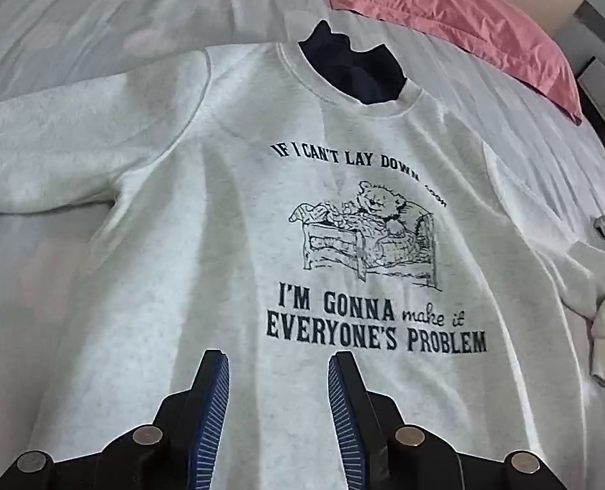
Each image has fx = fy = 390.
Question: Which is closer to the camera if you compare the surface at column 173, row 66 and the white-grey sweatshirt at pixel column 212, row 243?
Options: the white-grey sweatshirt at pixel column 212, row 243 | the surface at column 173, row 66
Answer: the white-grey sweatshirt at pixel column 212, row 243

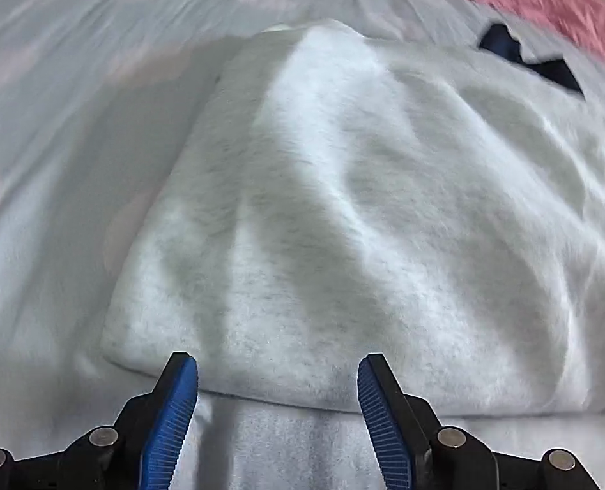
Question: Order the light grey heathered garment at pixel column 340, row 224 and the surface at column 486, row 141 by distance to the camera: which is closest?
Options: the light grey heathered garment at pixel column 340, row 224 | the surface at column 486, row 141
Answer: the light grey heathered garment at pixel column 340, row 224

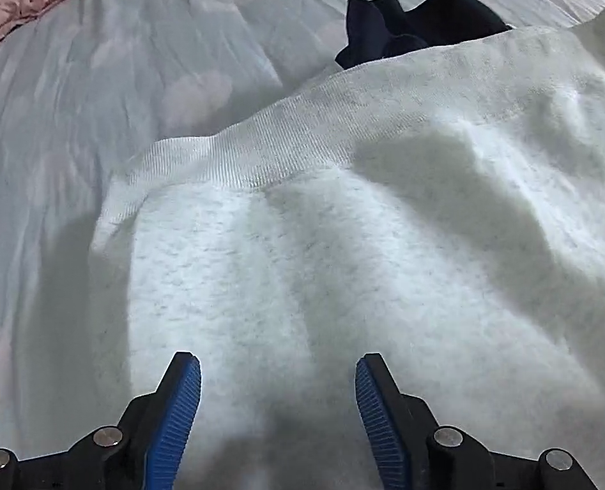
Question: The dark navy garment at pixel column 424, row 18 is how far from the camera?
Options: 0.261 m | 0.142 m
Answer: 0.261 m

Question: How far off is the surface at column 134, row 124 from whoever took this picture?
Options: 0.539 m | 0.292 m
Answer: 0.292 m

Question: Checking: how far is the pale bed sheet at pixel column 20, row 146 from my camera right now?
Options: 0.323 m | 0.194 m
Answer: 0.323 m

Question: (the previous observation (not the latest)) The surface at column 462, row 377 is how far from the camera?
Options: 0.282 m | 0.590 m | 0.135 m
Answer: 0.135 m

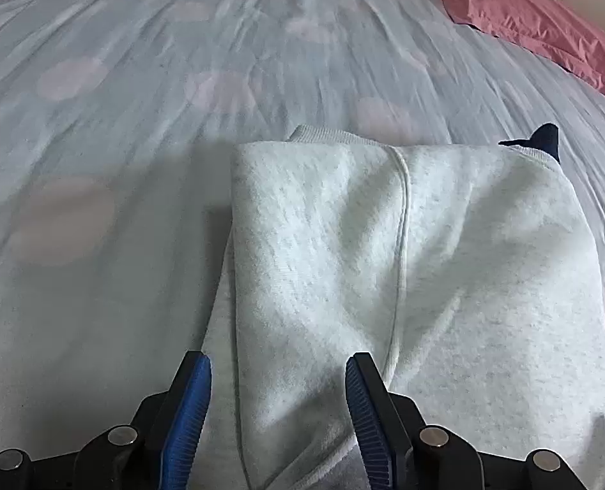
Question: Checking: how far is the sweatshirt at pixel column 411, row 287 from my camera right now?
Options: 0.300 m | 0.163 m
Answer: 0.163 m

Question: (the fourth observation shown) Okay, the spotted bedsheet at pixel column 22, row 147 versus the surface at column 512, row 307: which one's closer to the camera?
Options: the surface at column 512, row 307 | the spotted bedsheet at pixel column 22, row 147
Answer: the surface at column 512, row 307

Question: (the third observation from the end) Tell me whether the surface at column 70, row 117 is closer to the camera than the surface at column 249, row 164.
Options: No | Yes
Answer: No

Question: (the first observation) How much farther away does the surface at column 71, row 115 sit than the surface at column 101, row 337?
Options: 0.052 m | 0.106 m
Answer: 0.106 m

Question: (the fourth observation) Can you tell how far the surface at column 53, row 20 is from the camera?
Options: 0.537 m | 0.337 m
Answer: 0.337 m

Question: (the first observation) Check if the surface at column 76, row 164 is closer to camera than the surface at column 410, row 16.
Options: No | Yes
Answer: Yes

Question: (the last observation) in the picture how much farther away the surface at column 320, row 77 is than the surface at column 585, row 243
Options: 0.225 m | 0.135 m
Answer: 0.135 m

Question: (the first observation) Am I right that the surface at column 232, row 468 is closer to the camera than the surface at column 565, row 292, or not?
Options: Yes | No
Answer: Yes

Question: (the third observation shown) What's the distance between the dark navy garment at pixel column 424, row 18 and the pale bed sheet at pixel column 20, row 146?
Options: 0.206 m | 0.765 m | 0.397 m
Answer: 0.397 m

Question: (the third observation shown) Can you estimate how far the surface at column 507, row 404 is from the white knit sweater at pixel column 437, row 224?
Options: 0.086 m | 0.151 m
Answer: 0.086 m

